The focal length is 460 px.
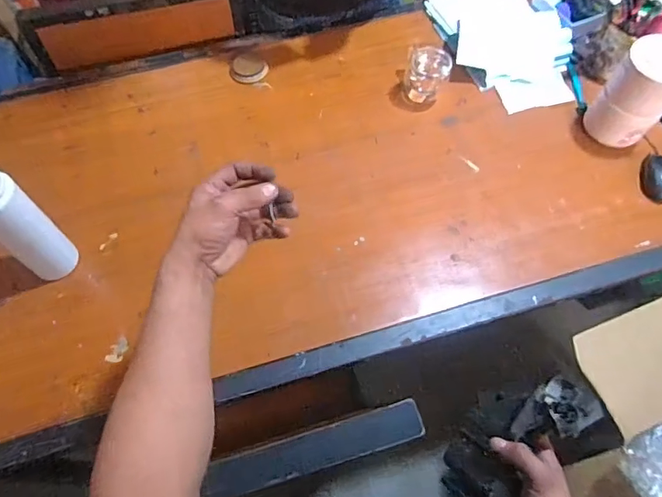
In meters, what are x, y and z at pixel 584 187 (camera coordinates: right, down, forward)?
(0.484, -0.117, 0.925)

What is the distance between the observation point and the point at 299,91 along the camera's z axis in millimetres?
1026

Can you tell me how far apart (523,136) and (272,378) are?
70.4 centimetres

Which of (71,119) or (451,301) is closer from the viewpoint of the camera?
(451,301)

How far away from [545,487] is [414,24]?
1022 millimetres

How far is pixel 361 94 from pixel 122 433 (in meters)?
0.85

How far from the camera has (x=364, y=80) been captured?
1.05 m

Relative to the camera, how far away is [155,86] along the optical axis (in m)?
1.03

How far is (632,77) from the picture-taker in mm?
854

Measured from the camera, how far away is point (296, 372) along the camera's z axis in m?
0.75

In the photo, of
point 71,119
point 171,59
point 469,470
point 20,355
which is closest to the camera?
point 469,470

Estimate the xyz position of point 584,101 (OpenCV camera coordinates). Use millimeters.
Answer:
(537, -315, 1033)

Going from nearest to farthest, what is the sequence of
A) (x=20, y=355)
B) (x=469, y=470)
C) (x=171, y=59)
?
(x=469, y=470) < (x=20, y=355) < (x=171, y=59)

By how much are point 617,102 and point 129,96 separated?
3.222 feet

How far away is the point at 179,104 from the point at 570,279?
848 millimetres

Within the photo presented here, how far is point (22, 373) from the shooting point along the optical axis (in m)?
0.72

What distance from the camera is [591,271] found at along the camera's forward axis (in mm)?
861

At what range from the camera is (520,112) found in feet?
3.34

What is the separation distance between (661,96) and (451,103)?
360mm

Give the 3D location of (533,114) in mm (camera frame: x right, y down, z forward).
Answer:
(426, -285, 1019)

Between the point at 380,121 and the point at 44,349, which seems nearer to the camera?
the point at 44,349

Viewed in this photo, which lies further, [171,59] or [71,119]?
[171,59]

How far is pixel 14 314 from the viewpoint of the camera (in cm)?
73.8
